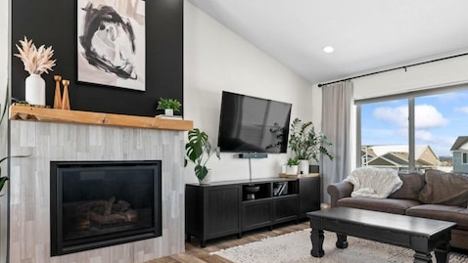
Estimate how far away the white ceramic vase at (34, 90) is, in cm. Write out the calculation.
Opposite edges: (35, 74), (35, 105)
Actual span ≈ 25.0 cm
Apparent span = 105 - 74 = 31 px
Focal length ≈ 320 px
Depth = focal length · actual span / apparent span = 320 · 25.0 / 31 = 258.1 cm
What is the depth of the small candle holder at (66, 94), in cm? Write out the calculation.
Opposite edges: (65, 79), (65, 109)
Actual span ≈ 26.0 cm
Apparent span = 109 - 79 = 30 px
Depth = focal length · actual span / apparent span = 320 · 26.0 / 30 = 277.3 cm
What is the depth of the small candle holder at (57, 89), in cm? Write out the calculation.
Opposite edges: (57, 75), (57, 109)
Actual span ≈ 28.8 cm
Apparent span = 109 - 75 = 34 px
Depth = focal length · actual span / apparent span = 320 · 28.8 / 34 = 271.1 cm
